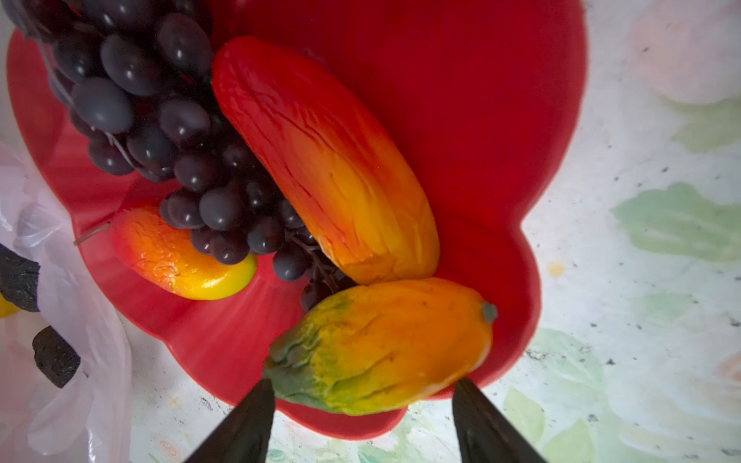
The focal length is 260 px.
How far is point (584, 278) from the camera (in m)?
0.125
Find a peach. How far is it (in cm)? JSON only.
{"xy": [180, 261], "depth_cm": 14.4}
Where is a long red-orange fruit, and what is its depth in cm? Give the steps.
Pixel: (320, 160)
Endpoints: (283, 192), (380, 123)
Span in pixels = sqrt((380 - 283)^2 + (192 - 123)^2) = 119 px
Actual span ≈ 4.8 cm
Distance from the camera = focal length * actual span / span in pixels = 260 * 4.8 / 119 = 10.5 cm
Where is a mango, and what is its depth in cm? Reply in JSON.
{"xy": [385, 344], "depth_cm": 8.9}
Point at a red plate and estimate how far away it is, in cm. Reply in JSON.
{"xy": [501, 120], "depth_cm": 8.1}
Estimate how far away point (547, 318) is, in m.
0.138
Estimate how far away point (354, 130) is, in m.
0.099
